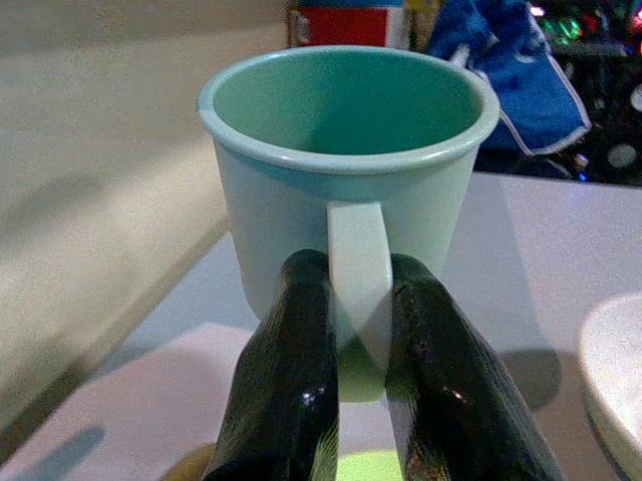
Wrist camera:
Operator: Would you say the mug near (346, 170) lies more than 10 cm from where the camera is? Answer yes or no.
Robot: no
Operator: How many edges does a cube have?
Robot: A cube has 12 edges.
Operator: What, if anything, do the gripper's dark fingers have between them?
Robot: The gripper's fingers are on either side of the handle of a pale green mug.
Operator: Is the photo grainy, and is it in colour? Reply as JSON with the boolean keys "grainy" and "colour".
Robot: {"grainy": true, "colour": true}
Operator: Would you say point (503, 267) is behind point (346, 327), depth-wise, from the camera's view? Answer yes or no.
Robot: yes
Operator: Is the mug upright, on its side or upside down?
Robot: Upright
